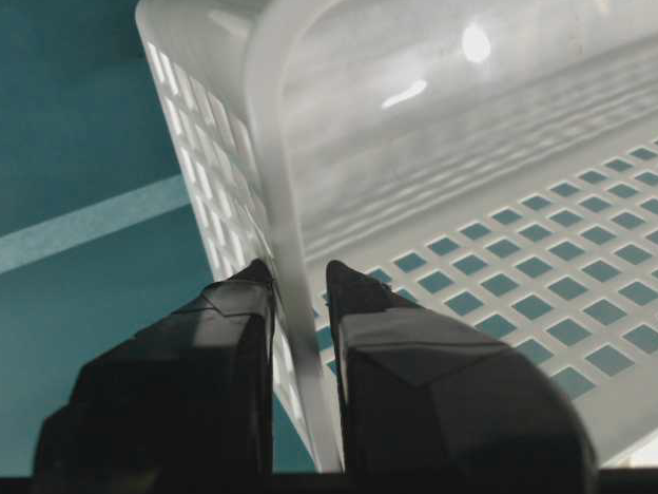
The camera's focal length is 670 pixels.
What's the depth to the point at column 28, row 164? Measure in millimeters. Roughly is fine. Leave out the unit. 193
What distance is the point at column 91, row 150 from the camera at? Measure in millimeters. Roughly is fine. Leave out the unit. 201
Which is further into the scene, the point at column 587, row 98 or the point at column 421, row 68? point at column 587, row 98
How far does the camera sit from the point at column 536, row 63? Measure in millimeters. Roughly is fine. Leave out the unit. 270
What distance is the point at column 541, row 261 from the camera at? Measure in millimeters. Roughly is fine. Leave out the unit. 253
